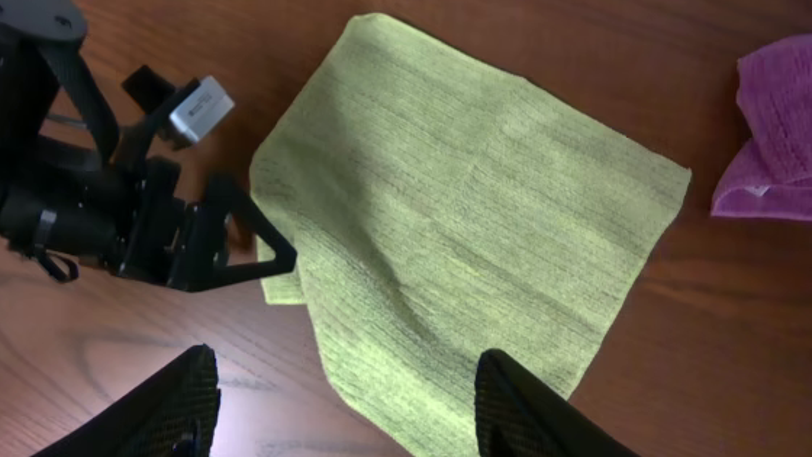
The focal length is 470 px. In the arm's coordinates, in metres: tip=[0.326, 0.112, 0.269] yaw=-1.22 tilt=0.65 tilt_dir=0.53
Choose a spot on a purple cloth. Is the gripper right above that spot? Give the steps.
Purple cloth: pixel (764, 184)
Where the gripper would land: (393, 332)
Error right in the picture ≈ 0.263 m
Error up in the picture ≈ 0.103 m
Picture right, in the arm's axes = (cos(yaw), sin(yaw)) = (cos(-1.22), sin(-1.22)) = (0.344, -0.939)
Picture up, in the arm's axes = (-sin(yaw), cos(yaw)) = (0.939, 0.344)
Move = error right × picture right + error up × picture up = 0.263 × (0.344, -0.939) + 0.103 × (0.939, 0.344) = (0.187, -0.212) m
Target = tip + move = (0.326, 0.112) + (0.187, -0.212) = (0.513, -0.100) m
Distance to move = √(0.187² + (-0.212)²) = 0.283 m
Lined up (within 0.02 m)? 0.283 ≥ 0.02, so no
